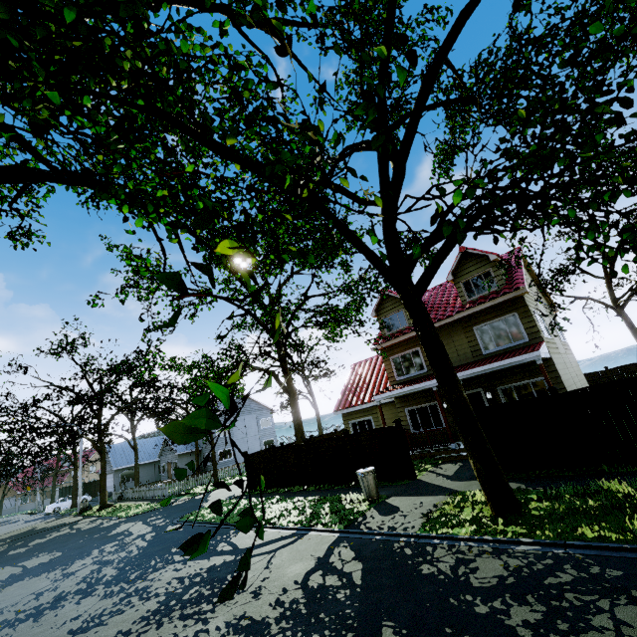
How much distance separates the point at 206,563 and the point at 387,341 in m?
13.3

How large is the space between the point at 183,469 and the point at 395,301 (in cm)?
1770

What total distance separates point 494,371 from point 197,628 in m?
13.9

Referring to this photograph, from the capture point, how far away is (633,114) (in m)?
4.41

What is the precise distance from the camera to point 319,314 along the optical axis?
2231 cm

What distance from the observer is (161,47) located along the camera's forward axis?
3.04 meters

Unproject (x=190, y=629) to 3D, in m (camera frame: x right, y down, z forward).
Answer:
(-2.21, 5.38, 5.51)

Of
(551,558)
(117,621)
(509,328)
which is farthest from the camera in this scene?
(509,328)

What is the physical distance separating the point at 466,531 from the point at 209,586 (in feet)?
18.9

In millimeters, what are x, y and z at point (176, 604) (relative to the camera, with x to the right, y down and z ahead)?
(-2929, 5910, 6578)

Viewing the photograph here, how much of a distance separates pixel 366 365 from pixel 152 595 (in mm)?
18278

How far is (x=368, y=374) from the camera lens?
22594mm

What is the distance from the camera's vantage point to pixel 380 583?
5.57m

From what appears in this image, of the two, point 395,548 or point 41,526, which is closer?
point 395,548

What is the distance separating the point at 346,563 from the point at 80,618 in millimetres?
6028

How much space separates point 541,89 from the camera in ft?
26.5

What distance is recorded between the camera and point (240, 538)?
402 inches

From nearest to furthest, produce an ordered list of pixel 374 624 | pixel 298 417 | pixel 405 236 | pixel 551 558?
pixel 374 624 → pixel 551 558 → pixel 405 236 → pixel 298 417

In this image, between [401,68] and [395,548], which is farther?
[395,548]

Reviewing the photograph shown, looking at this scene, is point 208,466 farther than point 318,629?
Yes

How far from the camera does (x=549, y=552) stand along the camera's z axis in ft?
17.6

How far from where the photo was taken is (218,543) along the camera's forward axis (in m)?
10.2

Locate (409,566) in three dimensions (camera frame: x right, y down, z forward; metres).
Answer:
(1.70, 4.62, 5.93)
